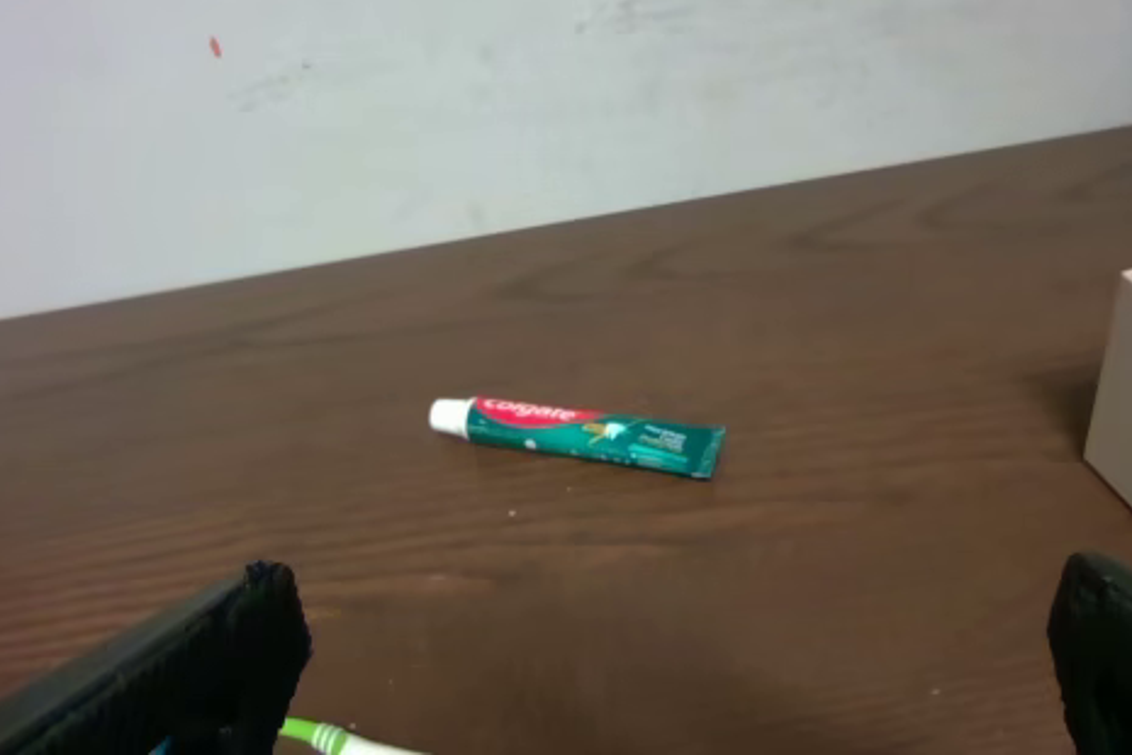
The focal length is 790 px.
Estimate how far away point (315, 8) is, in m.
0.526
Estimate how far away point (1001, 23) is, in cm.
59.0
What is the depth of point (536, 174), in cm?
60.2
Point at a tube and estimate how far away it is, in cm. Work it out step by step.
Position in the image: (621, 439)
Edge pixels: (429, 417), (717, 454)
Size in pixels = √((717 - 429)² + (454 - 417)²) = 290 px
Physical size ≈ 14.6 cm
Depth = focal length · physical size / size in pixels = 790 · 14.6 / 290 = 39.8 cm
